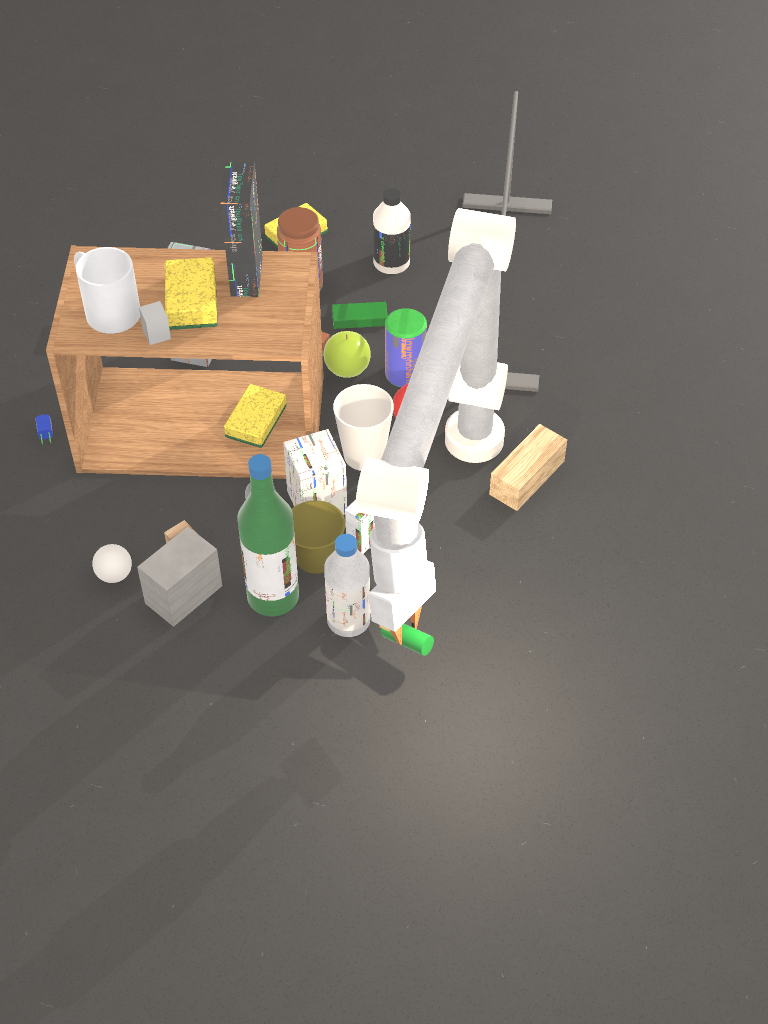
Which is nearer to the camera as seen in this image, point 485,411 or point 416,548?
point 416,548

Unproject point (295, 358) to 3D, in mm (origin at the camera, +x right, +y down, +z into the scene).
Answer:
(-125, -217, 2171)

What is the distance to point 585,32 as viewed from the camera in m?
3.101

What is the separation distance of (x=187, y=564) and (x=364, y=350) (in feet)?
1.693

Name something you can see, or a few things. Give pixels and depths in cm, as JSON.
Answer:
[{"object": "block", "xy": [528, 467], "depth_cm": 232.9}, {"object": "can", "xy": [403, 344], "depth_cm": 241.8}]

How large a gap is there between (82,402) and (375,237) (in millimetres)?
595

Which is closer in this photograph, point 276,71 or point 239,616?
point 239,616

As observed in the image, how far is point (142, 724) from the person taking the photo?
211.4cm

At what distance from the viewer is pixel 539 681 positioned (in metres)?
2.155

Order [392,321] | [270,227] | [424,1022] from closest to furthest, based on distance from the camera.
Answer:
[424,1022] → [392,321] → [270,227]

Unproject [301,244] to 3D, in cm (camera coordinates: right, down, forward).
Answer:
(-13.6, -44.0, 252.6)

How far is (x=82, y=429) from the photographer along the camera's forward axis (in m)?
2.381

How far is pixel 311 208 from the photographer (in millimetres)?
2729

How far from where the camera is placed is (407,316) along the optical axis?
2430mm

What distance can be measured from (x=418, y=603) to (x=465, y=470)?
0.415 m

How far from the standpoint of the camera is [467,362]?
7.354ft

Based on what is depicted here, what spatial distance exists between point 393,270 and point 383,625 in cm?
86.1

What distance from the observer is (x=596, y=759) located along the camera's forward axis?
2079mm
